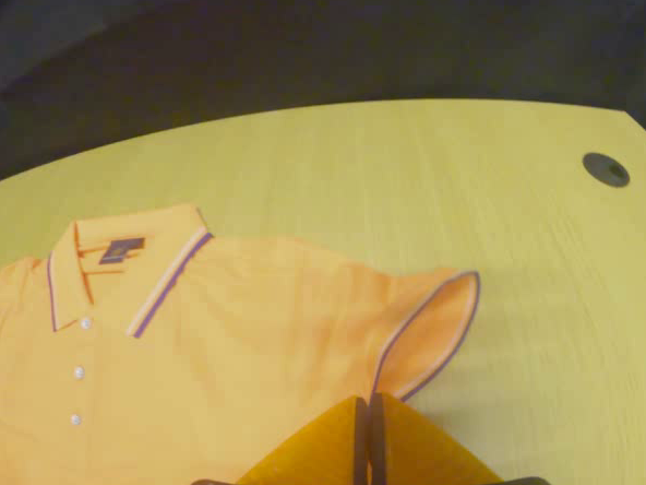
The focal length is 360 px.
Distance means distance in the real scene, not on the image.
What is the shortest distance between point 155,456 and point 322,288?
0.522 feet

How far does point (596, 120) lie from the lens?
0.309 m

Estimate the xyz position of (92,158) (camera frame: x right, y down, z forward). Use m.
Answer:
(-0.339, -0.136, 0.413)

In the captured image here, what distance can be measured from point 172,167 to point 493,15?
1.273 feet

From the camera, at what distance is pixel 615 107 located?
316mm

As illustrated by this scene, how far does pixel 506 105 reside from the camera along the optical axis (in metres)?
0.343

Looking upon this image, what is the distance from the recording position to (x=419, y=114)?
0.349 metres

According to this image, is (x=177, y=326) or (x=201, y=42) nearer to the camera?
(x=177, y=326)

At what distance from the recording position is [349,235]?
0.247 m

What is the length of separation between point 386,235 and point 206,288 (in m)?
0.132

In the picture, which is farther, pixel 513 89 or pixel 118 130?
pixel 118 130

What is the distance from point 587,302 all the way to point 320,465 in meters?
0.200

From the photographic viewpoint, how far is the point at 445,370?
172mm

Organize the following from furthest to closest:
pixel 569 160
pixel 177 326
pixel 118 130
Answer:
pixel 118 130 → pixel 569 160 → pixel 177 326

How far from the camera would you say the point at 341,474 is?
2.93 inches

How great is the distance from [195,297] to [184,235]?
0.208 feet

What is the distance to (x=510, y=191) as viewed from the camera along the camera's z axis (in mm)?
253

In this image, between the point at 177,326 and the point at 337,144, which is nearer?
the point at 177,326

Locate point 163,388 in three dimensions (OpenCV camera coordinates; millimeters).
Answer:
(-98, 97, 176)

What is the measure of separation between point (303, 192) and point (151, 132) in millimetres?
289

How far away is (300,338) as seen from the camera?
19.6 cm

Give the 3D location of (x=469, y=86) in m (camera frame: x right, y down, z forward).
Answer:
(0.166, -0.210, 0.346)

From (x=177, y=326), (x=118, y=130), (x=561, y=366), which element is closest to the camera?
(x=561, y=366)
